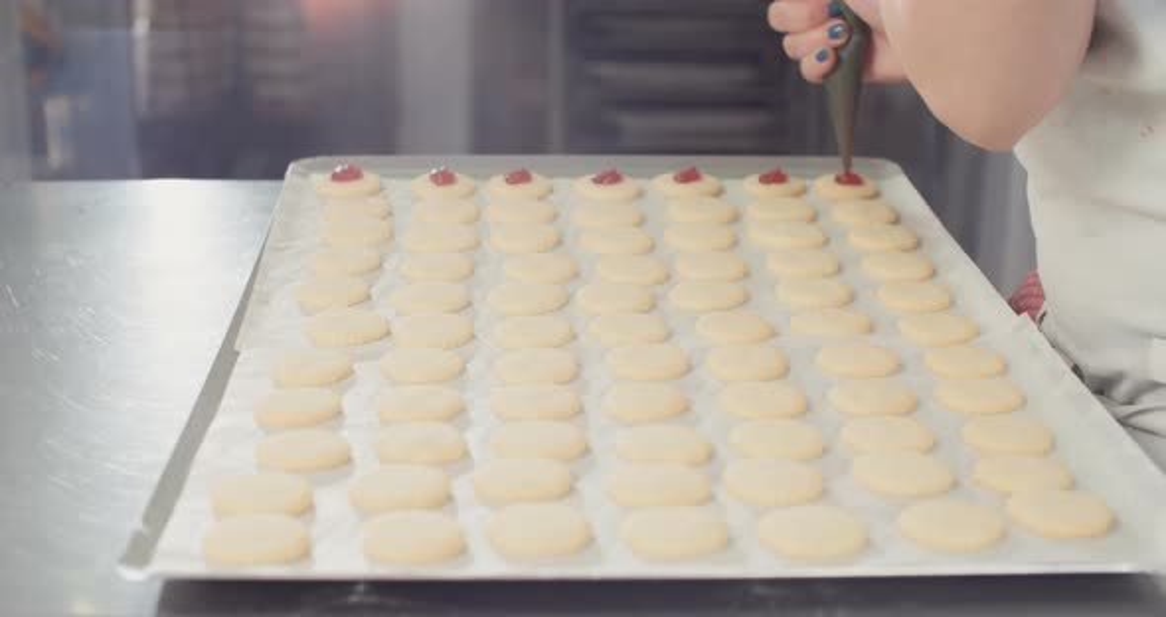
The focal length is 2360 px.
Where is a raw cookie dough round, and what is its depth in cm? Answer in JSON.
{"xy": [951, 525], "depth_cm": 101.1}
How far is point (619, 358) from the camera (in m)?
1.21
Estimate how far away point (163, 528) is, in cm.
100.6
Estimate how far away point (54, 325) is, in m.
1.28
